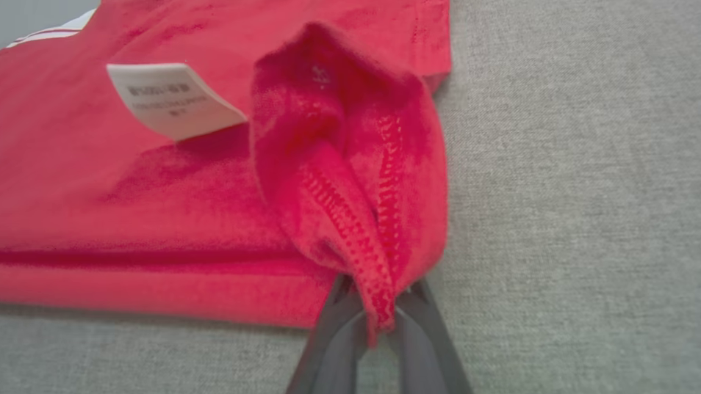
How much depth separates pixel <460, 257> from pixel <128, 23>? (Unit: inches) Around 5.7 inches.
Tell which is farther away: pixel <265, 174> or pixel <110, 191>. Pixel <110, 191>.
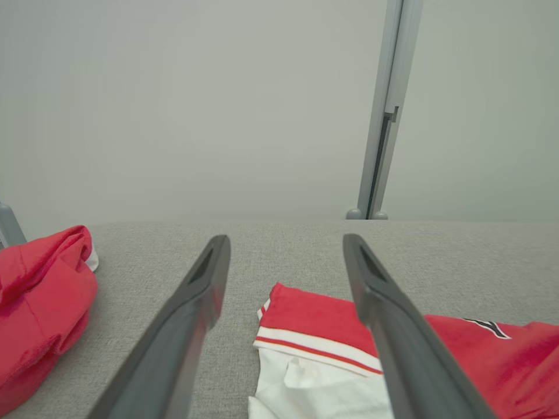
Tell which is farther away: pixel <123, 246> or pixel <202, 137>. Pixel <202, 137>.
